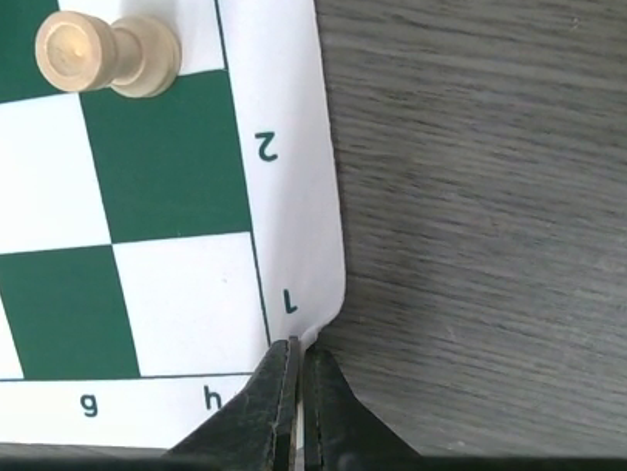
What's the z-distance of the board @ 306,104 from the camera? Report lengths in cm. 13 cm.
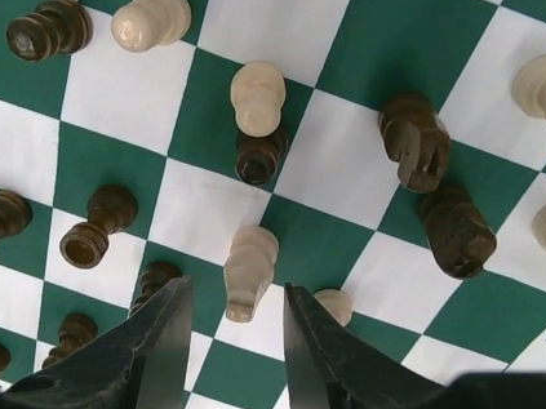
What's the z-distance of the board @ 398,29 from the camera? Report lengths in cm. 14 cm.
